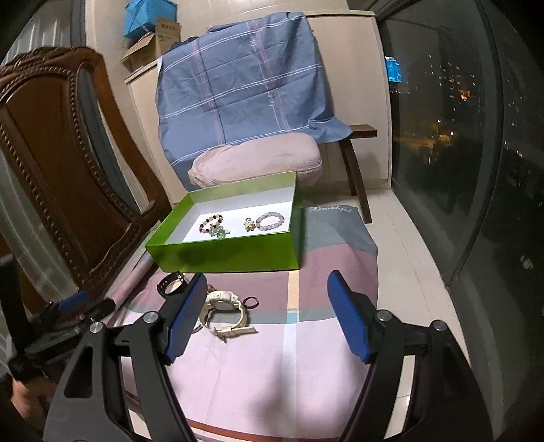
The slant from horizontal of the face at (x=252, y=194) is 81 degrees.
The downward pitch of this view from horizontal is 34 degrees.
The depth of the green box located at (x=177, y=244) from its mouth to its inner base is 70 millimeters.
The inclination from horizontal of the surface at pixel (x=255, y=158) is 3 degrees.
